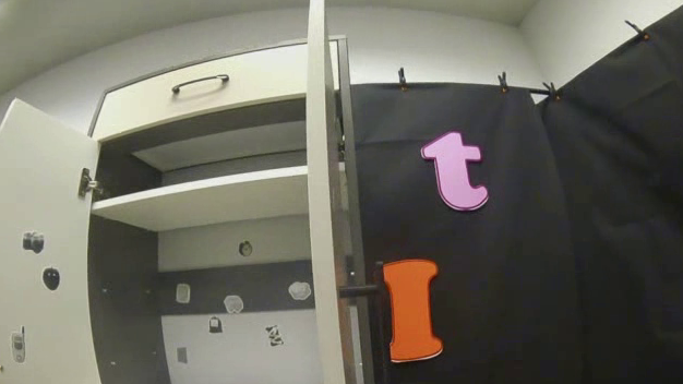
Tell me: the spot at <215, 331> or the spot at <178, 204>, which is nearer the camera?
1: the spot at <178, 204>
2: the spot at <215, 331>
1: the spot at <178, 204>

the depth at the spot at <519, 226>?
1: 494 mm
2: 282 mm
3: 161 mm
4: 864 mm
4: 864 mm

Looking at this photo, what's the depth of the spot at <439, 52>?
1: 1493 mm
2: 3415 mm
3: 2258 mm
1: 1493 mm

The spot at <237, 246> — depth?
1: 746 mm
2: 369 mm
1: 746 mm

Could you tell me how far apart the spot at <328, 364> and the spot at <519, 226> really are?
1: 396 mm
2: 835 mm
2: 835 mm

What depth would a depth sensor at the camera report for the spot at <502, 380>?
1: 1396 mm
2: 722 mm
2: 722 mm

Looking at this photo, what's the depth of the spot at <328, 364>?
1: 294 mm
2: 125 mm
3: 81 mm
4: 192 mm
4: 192 mm

